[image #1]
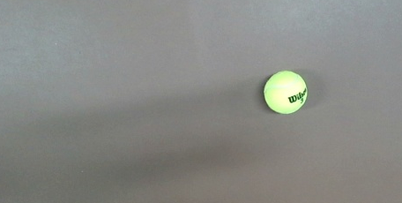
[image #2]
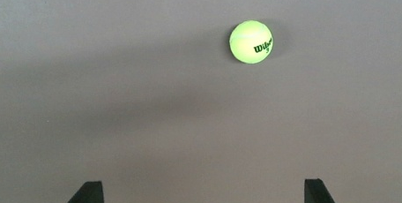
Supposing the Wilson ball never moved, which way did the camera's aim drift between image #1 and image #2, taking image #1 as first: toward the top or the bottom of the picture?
the bottom
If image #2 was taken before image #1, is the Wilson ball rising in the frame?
no
